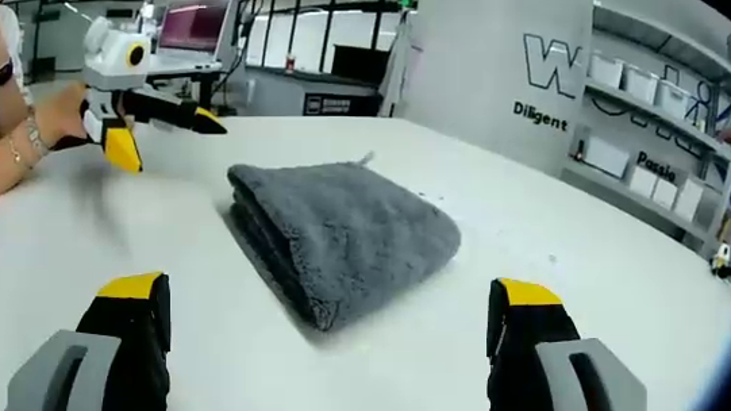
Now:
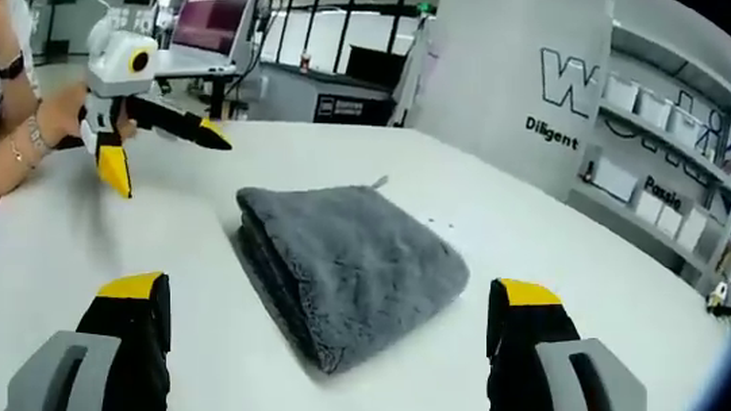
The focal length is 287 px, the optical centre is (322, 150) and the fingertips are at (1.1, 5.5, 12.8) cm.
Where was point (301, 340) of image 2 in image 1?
[296, 300]
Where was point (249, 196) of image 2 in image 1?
[239, 171]
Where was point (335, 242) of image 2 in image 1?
[324, 207]
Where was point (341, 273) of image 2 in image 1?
[331, 234]
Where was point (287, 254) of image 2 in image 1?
[276, 217]
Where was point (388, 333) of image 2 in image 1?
[381, 287]
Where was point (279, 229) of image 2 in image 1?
[268, 195]
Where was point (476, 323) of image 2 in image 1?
[473, 285]
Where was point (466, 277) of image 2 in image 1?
[458, 238]
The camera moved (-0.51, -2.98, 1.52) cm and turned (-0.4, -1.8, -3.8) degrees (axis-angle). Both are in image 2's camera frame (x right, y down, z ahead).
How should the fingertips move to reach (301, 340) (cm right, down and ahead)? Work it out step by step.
In image 1: (296, 300)
Lens distortion: too large to triangulate
Depth by eye ≈ 17.4 cm
Right of the camera ≈ -1.5 cm
Down from the camera ≈ 13.7 cm
Offset = (right, down, depth) - fingertips = (-1.5, 13.7, 17.4) - (1.1, 5.5, 12.8) = (-2.6, 8.2, 4.6) cm
Would closing now pinch that exact spot? no
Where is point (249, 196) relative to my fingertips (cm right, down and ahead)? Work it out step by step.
In image 1: (239, 171)
Lens distortion: small
With the camera's turn undone = (239, 171) rotated by (0.4, 1.8, 3.8) degrees = (248, 164)
Disparity in y = 164 - 196 = -32 px
Pixels from centre = 164 - 150 = 14 px
Depth = (focal length * move down - pixels from centre * move ahead) / disparity = (287 * (-2.98) - 14 * 1.52) / (-32) = (-855.26 - 21.28) / (-32) = -876.54 / (-32) = 27.4 cm
Right of the camera ≈ -7.2 cm
Down from the camera ≈ 4.5 cm
Offset = (right, down, depth) - fingertips = (-7.2, 4.5, 27.4) - (1.1, 5.5, 12.8) = (-8.3, -1.0, 14.6) cm
Would closing now pinch that exact spot? no
